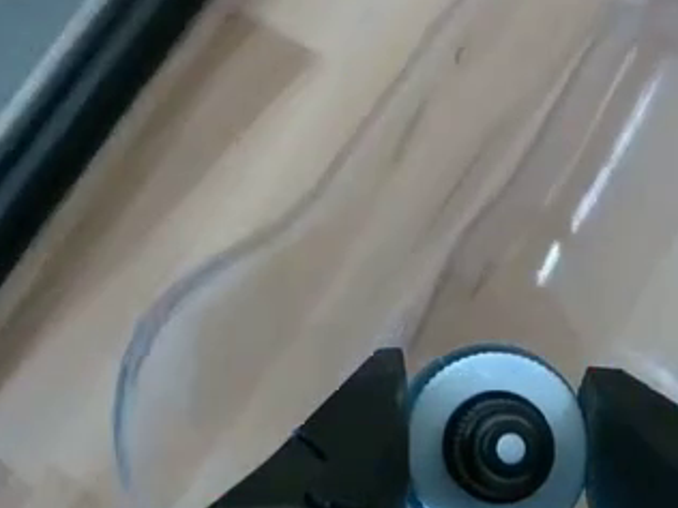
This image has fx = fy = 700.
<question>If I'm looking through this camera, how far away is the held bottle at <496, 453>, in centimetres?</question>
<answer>About 9.1 centimetres</answer>
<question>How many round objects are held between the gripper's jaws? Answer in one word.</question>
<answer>One</answer>
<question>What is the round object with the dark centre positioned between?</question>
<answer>Two black gripper fingers</answer>
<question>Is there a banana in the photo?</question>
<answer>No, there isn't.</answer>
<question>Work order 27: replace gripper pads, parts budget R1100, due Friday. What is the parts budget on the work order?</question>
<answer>R1100</answer>
